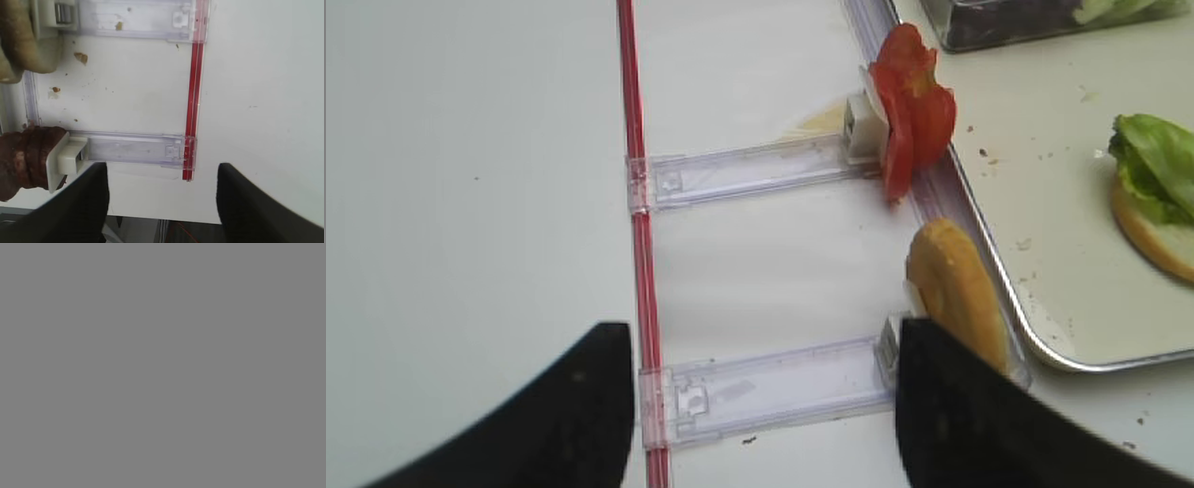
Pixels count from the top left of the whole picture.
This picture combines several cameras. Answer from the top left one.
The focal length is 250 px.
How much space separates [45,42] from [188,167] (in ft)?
0.590

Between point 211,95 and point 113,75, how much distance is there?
3.84 inches

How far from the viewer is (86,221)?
91 mm

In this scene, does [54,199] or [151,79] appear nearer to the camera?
[54,199]

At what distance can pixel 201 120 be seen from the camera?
25.0 centimetres

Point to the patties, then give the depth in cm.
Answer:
[25,160], 21.2 cm

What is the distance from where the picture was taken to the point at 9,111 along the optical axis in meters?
0.256

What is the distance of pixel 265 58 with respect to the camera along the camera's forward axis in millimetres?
228

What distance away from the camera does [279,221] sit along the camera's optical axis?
7.1 cm

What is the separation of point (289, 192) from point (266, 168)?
0.129 ft

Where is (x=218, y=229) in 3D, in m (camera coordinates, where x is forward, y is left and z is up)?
(0.306, -0.068, -0.142)

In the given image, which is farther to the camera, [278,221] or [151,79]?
[151,79]

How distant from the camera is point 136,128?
25.6 centimetres

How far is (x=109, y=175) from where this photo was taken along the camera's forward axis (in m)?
0.277

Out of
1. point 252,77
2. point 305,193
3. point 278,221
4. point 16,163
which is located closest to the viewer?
point 278,221

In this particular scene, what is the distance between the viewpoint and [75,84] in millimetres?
246

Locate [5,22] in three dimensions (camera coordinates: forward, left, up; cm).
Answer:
(15.2, 9.7, 5.6)

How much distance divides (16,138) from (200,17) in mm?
194
